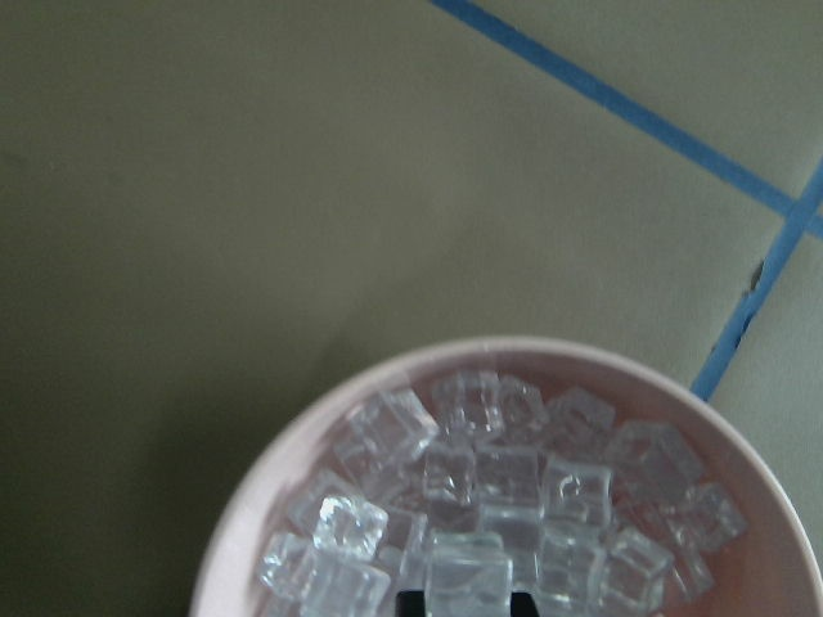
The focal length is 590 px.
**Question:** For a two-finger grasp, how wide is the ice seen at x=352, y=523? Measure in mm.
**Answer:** approx. 25 mm

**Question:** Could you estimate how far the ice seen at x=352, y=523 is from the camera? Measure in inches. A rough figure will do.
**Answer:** approx. 9 in

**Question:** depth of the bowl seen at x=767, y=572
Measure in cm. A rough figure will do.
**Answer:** approx. 20 cm

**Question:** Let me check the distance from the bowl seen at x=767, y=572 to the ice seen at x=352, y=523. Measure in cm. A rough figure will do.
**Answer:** approx. 15 cm

